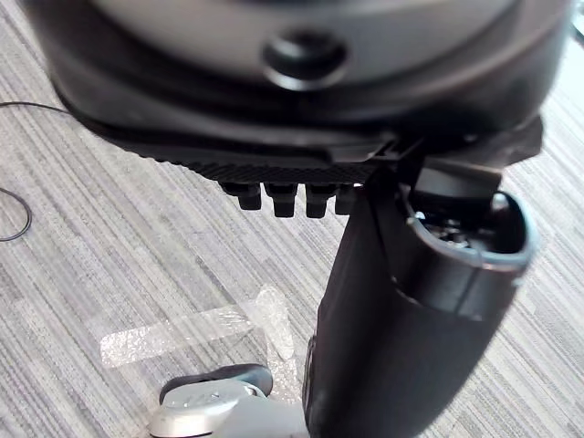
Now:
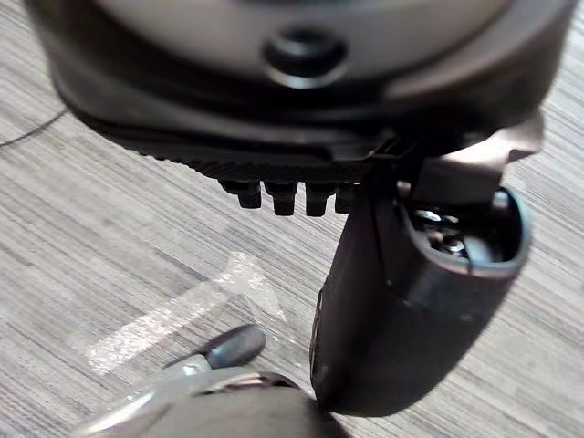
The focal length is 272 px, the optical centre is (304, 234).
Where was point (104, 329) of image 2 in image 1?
[126, 322]
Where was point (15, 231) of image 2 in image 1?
[74, 199]
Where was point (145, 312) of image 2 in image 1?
[169, 317]
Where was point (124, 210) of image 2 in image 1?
[183, 214]
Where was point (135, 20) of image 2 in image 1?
on the gripper
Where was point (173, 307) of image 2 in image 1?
[196, 321]
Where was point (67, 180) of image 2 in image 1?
[141, 171]
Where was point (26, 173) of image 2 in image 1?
[103, 151]
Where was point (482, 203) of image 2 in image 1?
on the gripper
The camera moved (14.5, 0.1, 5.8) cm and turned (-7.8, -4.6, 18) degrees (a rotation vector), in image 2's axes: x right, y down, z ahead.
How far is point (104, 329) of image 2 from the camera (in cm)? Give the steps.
Match in image 1: (126, 322)
Lens distortion: small
Corrected for the turn = (126, 322) rotated by (7.8, 4.6, -18) degrees = (189, 323)
Shift in x = 189 - 104 = 85 px
Pixels from centre = 189 - 304 = -115 px
Depth = (focal length * move right - pixels from centre * move ahead) / shift = (272 * 14.5 - (-115) * 5.8) / 85 = (3944 - (-667)) / 85 = 4611 / 85 = 54.2 cm
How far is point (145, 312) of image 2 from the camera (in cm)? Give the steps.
Match in image 1: (169, 317)
Lens distortion: small
Corrected for the turn = (169, 317) rotated by (7.8, 4.6, -18) degrees = (224, 308)
Shift in x = 224 - 145 = 79 px
Pixels from centre = 224 - 304 = -80 px
Depth = (focal length * move right - pixels from centre * move ahead) / shift = (272 * 14.5 - (-80) * 5.8) / 79 = (3944 - (-464)) / 79 = 4408 / 79 = 55.8 cm
